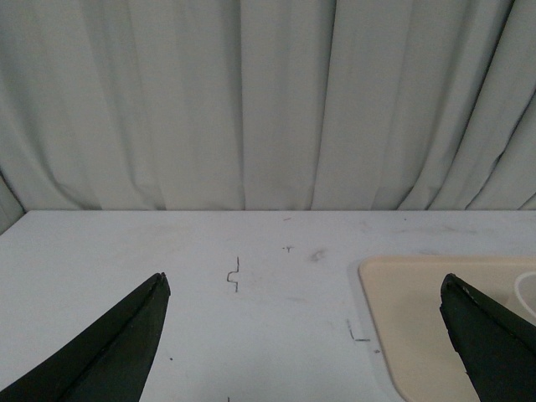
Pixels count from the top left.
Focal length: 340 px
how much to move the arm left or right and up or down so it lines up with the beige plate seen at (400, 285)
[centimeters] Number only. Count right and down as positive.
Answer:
[17.3, 25.1]
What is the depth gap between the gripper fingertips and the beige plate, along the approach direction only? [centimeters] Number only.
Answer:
26.1
